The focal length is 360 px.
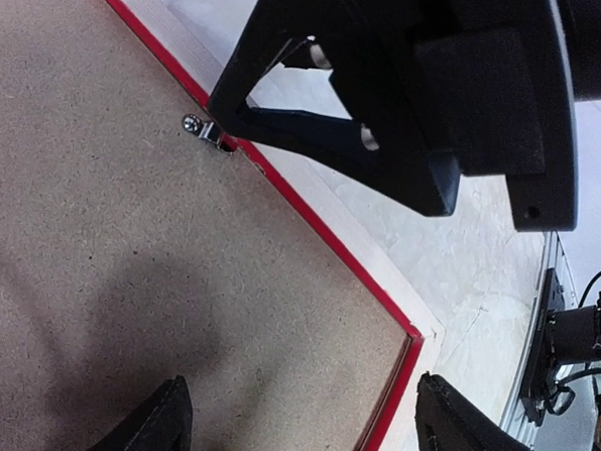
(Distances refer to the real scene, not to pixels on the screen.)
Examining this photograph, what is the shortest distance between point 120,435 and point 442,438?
0.251ft

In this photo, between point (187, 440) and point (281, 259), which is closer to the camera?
point (187, 440)

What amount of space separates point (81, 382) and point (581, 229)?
61.0 centimetres

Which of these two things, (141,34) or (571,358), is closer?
(141,34)

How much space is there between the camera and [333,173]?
17.7cm

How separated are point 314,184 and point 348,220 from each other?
0.074 ft

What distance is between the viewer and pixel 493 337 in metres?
0.249

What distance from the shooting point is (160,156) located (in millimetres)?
116

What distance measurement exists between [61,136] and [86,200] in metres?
0.024

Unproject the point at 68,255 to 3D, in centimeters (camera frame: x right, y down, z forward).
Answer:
(-6.9, 0.9, 9.0)

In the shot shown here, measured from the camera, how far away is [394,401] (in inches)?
6.10

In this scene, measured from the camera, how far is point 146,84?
0.118m

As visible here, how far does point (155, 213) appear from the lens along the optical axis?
11.0 centimetres

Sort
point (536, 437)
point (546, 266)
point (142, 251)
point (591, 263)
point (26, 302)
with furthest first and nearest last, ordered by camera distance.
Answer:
point (591, 263) > point (546, 266) > point (536, 437) > point (142, 251) > point (26, 302)

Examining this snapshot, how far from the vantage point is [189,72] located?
0.122 m

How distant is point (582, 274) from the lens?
0.464 metres

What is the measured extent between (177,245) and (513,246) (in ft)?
1.085

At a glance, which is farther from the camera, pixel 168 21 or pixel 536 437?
pixel 536 437

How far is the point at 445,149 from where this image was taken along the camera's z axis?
0.064 m

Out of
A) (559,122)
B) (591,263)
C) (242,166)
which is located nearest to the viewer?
(559,122)

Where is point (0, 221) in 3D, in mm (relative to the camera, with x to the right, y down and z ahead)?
(-88, -1, 79)

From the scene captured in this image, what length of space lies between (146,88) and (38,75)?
42 mm

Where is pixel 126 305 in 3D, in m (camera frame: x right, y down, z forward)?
(-0.053, 0.024, 0.098)
